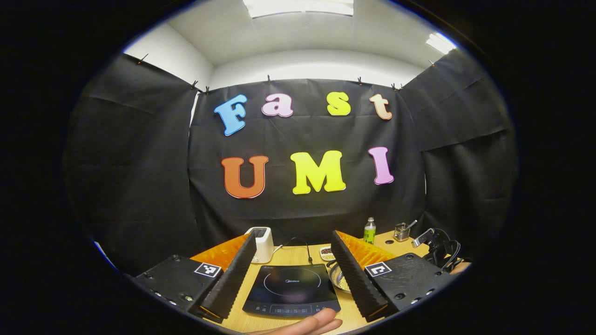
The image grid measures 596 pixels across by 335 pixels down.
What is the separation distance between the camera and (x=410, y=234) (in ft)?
2.290

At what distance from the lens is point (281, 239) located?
0.855 metres

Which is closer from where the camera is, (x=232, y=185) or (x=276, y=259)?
(x=276, y=259)

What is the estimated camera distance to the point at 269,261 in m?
0.591

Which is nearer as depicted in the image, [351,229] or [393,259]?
[393,259]

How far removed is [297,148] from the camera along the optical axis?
3.079ft

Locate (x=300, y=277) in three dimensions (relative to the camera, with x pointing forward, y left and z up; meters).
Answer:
(0.420, -0.011, -0.451)

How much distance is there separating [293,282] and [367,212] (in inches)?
27.46

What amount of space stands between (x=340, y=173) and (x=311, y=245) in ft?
1.782

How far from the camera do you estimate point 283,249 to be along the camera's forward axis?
0.732 m

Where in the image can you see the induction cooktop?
(291, 289)

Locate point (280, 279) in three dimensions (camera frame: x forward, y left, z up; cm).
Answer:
(40.6, 6.1, -45.5)

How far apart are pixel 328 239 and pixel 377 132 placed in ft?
3.030

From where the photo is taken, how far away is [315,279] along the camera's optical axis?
1.304 ft

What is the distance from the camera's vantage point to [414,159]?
2.970 feet

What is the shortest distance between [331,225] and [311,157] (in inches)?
20.17

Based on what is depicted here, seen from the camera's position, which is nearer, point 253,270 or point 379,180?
point 253,270

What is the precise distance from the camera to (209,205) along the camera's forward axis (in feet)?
2.772
